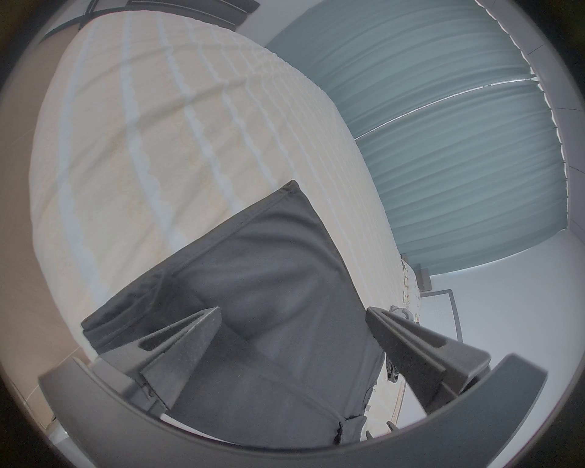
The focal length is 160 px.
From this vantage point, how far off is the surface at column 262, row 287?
I'd estimate 16.6 cm.
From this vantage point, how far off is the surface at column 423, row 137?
I'd estimate 99.4 cm.
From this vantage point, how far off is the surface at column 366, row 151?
I'd estimate 132.8 cm.
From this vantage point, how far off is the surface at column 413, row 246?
I'd estimate 148.2 cm.
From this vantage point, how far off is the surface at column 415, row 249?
I'd estimate 148.1 cm.
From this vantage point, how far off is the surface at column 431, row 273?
I'd estimate 146.9 cm.
